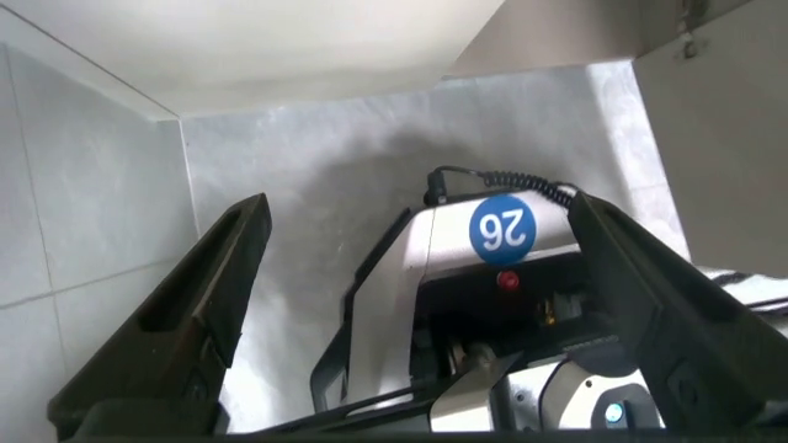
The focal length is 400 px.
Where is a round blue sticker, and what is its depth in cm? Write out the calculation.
Pixel: (501, 229)
Edges: (502, 195), (502, 263)
Apparent size = 263 - 195 = 68 px
Actual size ≈ 9.5 cm
Distance from the camera = focal length × actual size / apparent size = 400 × 9.5 / 68 = 55.9 cm
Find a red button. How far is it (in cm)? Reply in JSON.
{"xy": [507, 276], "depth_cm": 55.5}
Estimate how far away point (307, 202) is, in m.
0.719
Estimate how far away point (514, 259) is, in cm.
55.8
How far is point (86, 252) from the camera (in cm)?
37.6
